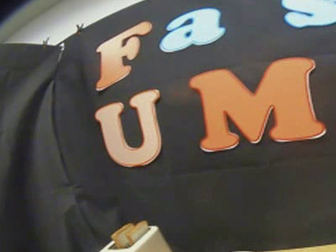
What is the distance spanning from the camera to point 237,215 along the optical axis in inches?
28.92

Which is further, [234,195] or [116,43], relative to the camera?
[116,43]

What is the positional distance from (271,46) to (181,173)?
0.485 m

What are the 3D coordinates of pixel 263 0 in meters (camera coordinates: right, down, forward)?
(0.213, -0.434, 0.714)

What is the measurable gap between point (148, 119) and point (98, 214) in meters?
0.511

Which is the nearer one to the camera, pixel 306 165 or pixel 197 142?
pixel 306 165

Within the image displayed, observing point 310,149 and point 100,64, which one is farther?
point 100,64

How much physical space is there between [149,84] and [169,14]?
272 millimetres

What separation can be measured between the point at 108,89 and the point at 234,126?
49.8cm

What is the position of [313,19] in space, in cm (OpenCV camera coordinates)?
(34.1, -35.6, 63.9)

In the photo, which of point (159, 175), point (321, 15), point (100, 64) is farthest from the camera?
point (100, 64)

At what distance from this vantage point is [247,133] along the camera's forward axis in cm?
71.8

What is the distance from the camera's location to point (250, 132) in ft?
2.341

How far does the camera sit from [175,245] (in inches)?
33.65

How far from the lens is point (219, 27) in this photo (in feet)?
2.538

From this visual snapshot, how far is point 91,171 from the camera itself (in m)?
1.048

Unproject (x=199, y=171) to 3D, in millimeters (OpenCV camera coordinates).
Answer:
(92, 151, 793)

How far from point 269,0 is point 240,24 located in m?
0.120

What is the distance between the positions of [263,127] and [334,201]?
30.2cm

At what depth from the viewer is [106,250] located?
667 millimetres

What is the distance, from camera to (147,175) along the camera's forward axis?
2.928ft

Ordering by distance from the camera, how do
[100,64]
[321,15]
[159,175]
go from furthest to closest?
[100,64] → [159,175] → [321,15]

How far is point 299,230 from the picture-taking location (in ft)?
2.099
